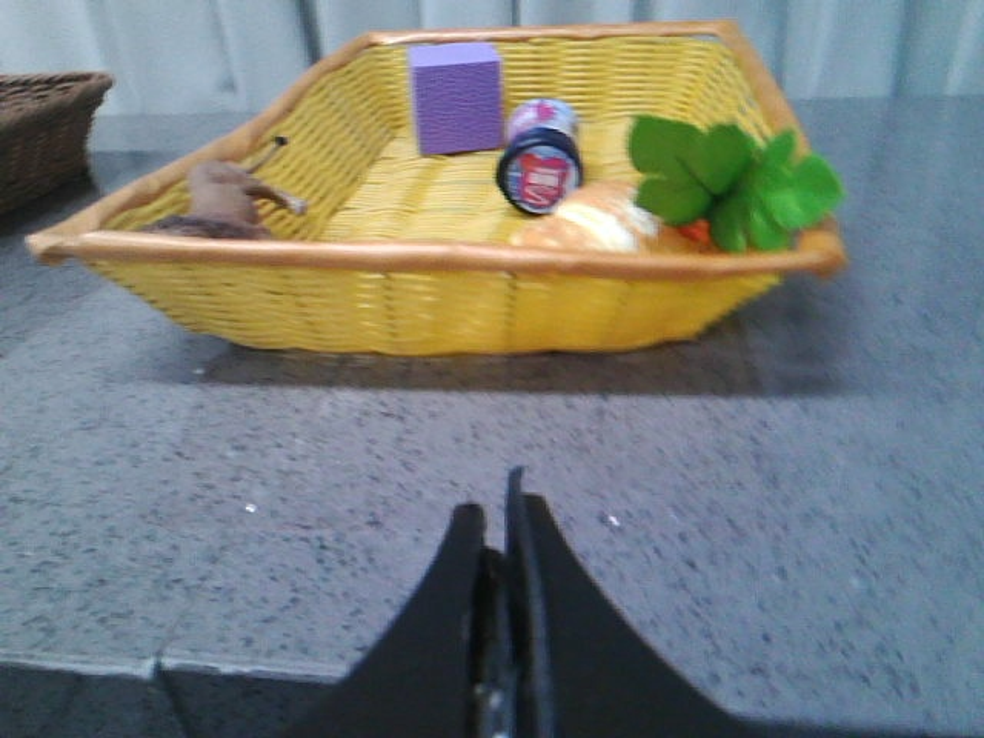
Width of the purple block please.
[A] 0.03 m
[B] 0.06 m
[B] 0.06 m
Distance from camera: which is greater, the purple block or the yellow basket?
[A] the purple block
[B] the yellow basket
[A] the purple block
